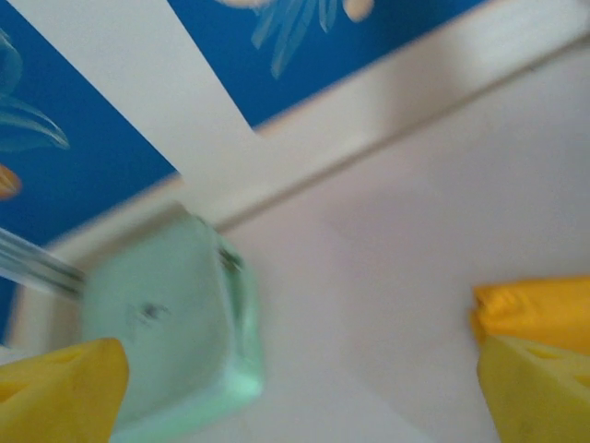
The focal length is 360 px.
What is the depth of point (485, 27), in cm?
49.0
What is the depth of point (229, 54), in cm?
42.4
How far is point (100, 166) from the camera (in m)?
0.482
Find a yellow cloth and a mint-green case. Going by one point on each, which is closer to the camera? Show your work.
Yellow cloth: pixel (544, 311), depth ≈ 36.3 cm
Mint-green case: pixel (175, 295), depth ≈ 46.3 cm
Depths: 36.3 < 46.3
Answer: yellow cloth
